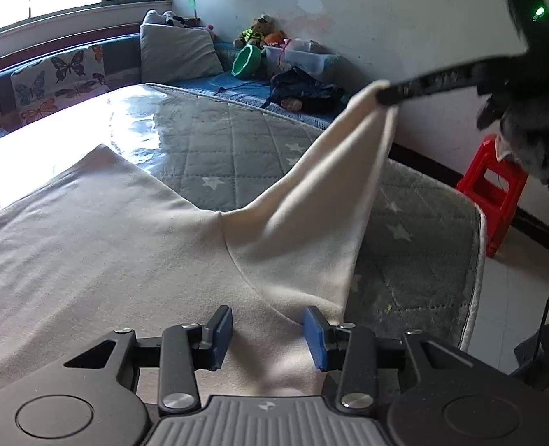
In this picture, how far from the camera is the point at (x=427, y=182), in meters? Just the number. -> 0.335
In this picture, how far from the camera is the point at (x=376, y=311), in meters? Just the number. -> 0.183
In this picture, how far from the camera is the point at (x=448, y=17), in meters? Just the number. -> 1.233
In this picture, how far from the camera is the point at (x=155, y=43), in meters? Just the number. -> 1.707
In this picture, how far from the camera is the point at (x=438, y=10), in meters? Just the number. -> 1.250
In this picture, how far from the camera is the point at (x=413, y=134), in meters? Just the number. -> 1.728
